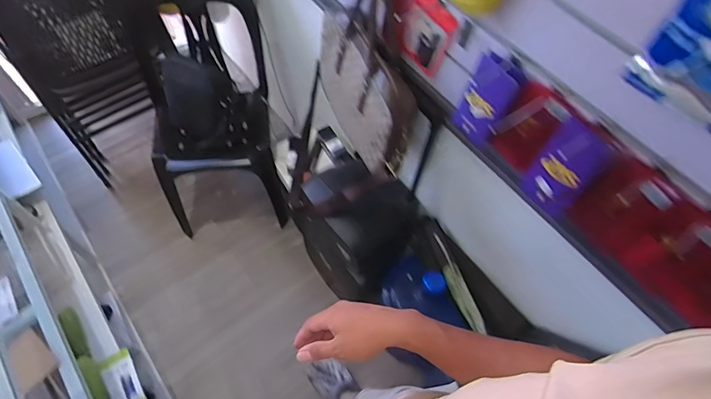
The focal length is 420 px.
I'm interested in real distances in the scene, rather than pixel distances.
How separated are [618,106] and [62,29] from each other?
155.2 centimetres

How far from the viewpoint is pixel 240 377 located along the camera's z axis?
135.7cm

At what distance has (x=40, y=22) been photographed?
134.2 centimetres

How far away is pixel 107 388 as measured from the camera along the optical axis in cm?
104.0

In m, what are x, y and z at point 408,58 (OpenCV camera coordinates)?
(0.109, -0.294, 0.879)

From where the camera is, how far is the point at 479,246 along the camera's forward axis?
3.541 ft

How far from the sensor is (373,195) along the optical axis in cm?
120.6

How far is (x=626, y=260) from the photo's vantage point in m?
0.643

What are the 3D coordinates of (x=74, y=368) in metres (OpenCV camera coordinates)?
(-0.583, 0.351, 0.878)

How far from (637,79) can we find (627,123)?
0.068 metres

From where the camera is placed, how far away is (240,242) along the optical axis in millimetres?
1637

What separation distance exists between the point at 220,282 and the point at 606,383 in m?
1.541

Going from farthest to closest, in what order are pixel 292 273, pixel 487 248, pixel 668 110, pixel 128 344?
1. pixel 292 273
2. pixel 128 344
3. pixel 487 248
4. pixel 668 110

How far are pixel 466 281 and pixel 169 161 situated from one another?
3.087ft

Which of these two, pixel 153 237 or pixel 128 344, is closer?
pixel 128 344

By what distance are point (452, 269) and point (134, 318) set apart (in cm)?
106.0

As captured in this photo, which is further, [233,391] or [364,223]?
[233,391]

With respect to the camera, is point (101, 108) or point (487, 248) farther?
point (101, 108)

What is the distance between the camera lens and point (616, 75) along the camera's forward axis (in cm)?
53.8

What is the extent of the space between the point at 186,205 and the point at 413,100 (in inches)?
45.87

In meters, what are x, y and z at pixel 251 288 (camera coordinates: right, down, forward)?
(-0.400, 0.340, 1.623)

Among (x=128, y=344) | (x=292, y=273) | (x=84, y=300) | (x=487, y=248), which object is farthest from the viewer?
(x=292, y=273)

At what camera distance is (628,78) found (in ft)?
1.729
